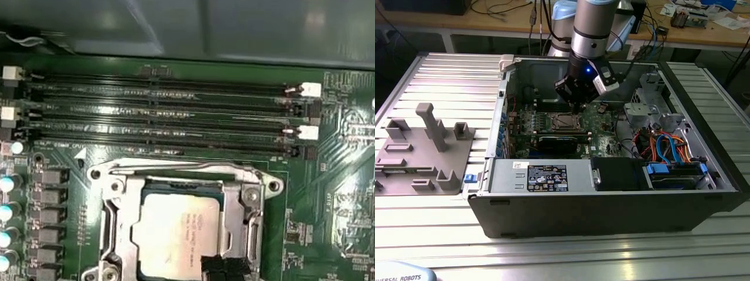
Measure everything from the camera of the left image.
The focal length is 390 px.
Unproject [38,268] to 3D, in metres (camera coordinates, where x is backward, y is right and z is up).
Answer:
(-0.206, -0.078, -0.067)

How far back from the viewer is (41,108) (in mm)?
206

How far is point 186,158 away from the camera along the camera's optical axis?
0.204m

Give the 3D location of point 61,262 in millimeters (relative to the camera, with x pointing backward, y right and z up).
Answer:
(-211, -67, -65)

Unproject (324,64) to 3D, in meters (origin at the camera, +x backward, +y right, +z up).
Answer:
(-0.189, 0.069, 0.038)

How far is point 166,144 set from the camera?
204mm

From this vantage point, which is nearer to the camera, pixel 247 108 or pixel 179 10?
pixel 179 10

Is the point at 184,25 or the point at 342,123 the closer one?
the point at 184,25

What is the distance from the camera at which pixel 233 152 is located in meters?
0.201

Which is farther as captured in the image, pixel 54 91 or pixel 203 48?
pixel 54 91

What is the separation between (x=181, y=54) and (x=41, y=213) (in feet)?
0.361

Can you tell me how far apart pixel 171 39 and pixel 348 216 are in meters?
0.128

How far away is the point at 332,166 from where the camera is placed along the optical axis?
199mm

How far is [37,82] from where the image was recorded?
20.4 cm

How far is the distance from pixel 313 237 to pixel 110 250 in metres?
0.106

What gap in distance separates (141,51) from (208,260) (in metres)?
0.108

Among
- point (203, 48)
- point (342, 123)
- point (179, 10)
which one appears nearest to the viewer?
point (179, 10)

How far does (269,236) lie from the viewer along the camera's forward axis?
0.203 m

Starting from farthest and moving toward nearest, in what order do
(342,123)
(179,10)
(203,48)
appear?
1. (342,123)
2. (203,48)
3. (179,10)

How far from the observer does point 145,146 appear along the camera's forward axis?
0.203 m

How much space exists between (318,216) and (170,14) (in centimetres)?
13.2

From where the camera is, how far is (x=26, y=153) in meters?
0.211

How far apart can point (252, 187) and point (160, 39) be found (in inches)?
3.40
